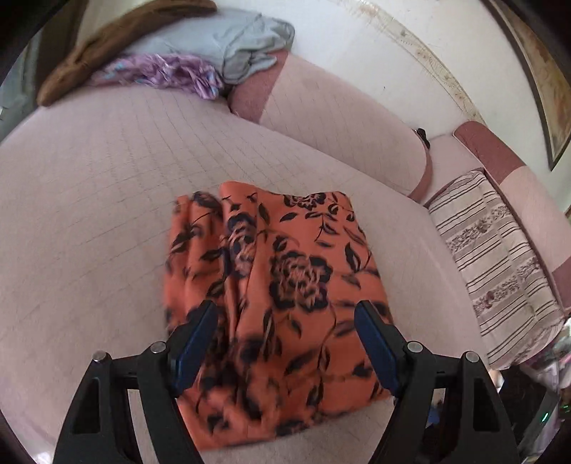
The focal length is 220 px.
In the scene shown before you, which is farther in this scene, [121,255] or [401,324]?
[401,324]

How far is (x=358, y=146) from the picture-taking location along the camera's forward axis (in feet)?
1.97

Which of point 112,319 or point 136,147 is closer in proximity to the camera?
point 112,319

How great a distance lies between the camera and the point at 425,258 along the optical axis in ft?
1.59

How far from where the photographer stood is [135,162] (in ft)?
0.86

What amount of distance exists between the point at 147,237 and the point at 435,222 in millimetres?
886

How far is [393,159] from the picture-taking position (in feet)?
2.11

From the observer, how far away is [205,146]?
0.35m

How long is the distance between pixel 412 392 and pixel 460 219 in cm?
84.0

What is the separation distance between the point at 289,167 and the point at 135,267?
331 mm

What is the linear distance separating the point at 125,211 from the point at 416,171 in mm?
861

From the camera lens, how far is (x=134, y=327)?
16.4cm

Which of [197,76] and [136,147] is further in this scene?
[197,76]

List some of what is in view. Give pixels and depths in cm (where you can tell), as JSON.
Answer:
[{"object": "striped pillow", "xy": [500, 264]}, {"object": "purple cloth", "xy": [164, 71], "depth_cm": 34.5}, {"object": "pink bolster", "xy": [339, 118], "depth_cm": 54.2}, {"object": "brown cloth", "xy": [118, 36]}, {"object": "grey cloth", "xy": [228, 39]}]

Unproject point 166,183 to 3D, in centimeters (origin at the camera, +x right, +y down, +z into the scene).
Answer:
(-16.3, -8.1, 27.0)

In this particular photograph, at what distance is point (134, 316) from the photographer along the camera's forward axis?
169mm

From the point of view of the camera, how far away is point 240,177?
342 mm

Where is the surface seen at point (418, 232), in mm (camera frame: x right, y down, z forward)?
(392, -28, 551)
